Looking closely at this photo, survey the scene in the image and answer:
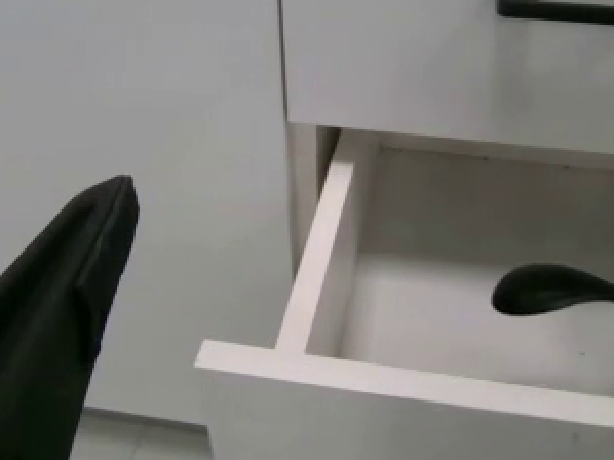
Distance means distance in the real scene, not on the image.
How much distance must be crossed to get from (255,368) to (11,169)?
13.46 inches

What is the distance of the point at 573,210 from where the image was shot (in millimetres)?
656

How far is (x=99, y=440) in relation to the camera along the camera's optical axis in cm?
83.7

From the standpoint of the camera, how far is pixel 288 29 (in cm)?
43.8

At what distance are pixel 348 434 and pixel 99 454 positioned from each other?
1.892 ft

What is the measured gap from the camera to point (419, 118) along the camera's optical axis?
45.9 cm

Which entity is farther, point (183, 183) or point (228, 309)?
point (228, 309)

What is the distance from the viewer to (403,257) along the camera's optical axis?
618 millimetres

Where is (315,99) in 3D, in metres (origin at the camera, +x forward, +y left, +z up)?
(0.467, -0.006, 0.089)

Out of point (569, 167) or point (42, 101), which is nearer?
point (42, 101)

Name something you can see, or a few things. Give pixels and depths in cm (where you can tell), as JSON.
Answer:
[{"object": "drawer", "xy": [309, 290], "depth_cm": 41.9}, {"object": "spoon", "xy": [565, 290]}]

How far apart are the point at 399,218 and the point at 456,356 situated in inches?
6.37

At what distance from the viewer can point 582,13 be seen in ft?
1.23

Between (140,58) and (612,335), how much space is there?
42.8 cm

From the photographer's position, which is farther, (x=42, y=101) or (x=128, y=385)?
(x=128, y=385)

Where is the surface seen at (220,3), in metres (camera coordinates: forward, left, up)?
(0.436, 0.055, 0.144)

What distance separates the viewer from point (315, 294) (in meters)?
0.42

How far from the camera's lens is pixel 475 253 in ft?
2.04
